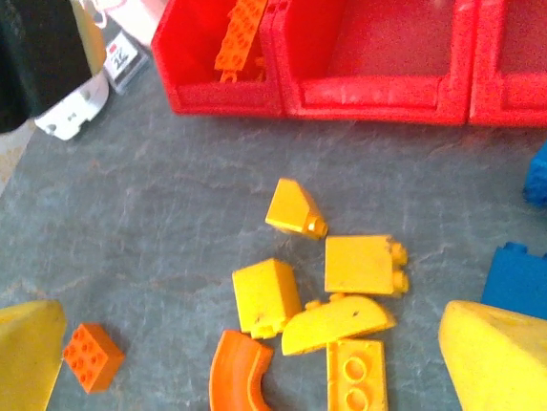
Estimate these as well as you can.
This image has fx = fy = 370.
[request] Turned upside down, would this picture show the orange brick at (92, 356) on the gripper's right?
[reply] Yes
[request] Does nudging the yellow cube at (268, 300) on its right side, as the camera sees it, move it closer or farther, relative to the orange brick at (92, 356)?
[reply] Closer
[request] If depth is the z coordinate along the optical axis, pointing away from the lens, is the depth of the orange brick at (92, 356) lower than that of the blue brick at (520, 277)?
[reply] No
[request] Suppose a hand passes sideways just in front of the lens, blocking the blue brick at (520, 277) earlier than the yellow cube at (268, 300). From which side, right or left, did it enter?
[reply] Right
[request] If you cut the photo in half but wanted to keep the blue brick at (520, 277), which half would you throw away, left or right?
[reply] Left
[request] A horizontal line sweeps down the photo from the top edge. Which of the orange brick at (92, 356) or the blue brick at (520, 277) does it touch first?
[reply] The blue brick
